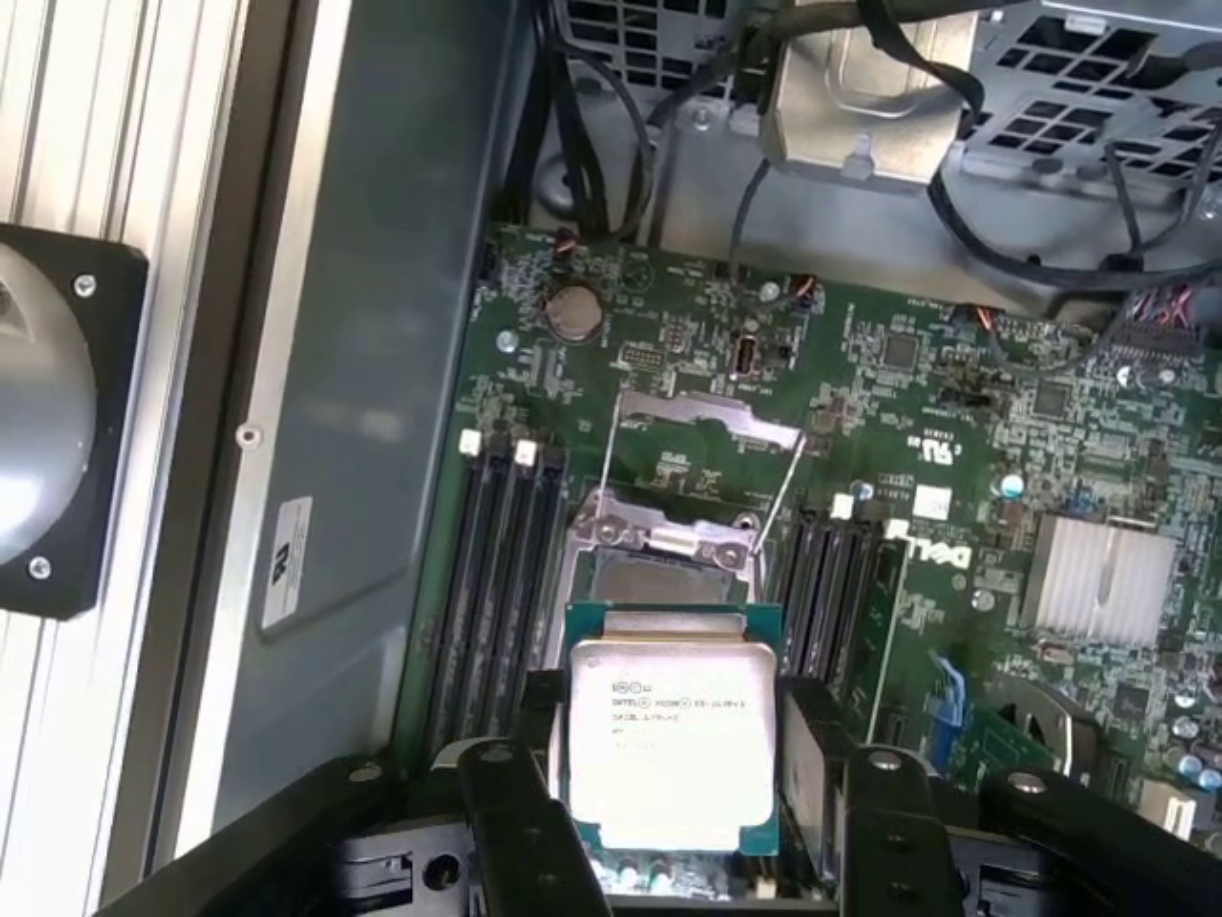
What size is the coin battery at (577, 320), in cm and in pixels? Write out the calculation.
Actual span: about 2.1 cm
Edge pixels: (562, 289), (586, 339)
Apparent span = sqrt((586 - 562)^2 + (339 - 289)^2) = 55 px
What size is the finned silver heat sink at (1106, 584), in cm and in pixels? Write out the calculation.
Actual span: about 5.0 cm
Edge pixels: (1031, 568), (1166, 597)
Apparent span = sqrt((1166 - 1031)^2 + (597 - 568)^2) = 138 px
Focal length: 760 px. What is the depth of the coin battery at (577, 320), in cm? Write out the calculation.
Depth = focal length * actual span / apparent span = 760 * 2.1 / 55 = 29.0 cm
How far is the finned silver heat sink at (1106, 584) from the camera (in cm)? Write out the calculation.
Depth = focal length * actual span / apparent span = 760 * 5.0 / 138 = 27.5 cm
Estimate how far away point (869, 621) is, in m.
0.271
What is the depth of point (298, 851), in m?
0.089
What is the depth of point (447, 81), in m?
0.213
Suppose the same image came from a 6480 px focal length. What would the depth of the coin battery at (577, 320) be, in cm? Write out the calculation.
Depth = focal length * actual span / apparent span = 6480 * 2.1 / 55 = 247.4 cm
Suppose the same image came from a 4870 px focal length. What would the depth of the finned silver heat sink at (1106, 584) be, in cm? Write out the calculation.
Depth = focal length * actual span / apparent span = 4870 * 5.0 / 138 = 176.4 cm
